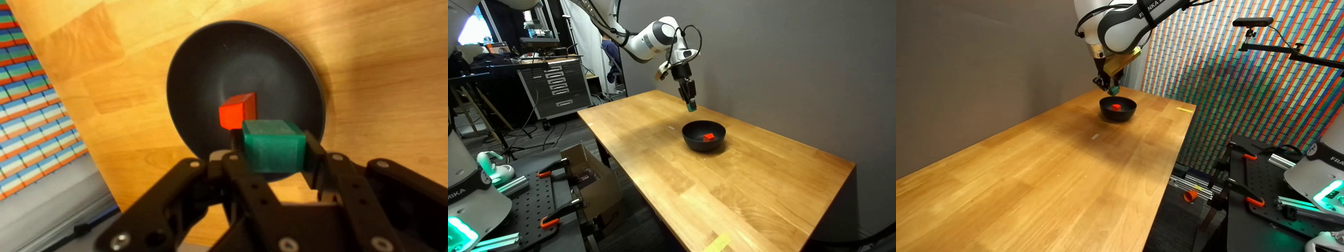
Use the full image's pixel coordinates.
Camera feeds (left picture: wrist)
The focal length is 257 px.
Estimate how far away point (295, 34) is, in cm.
26.3
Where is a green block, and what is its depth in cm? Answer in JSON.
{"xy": [275, 150], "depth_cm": 14.6}
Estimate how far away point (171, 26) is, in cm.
32.7
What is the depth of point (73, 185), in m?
0.738
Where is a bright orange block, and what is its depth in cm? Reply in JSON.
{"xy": [233, 113], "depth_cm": 28.2}
